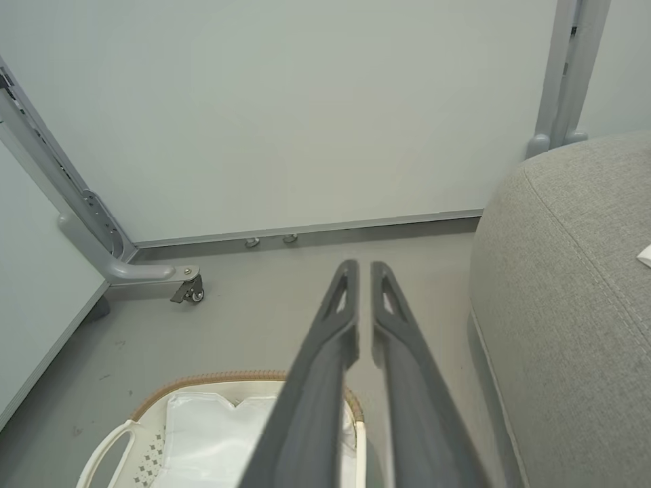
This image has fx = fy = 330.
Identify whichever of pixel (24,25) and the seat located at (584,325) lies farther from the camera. Pixel (24,25).
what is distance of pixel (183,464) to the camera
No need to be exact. Approximately 44 cm.
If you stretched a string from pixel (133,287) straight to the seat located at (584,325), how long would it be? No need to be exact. Approximately 93 cm.
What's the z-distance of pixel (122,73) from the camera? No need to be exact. Approximately 60 cm.
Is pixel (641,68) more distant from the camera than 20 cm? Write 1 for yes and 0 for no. 1
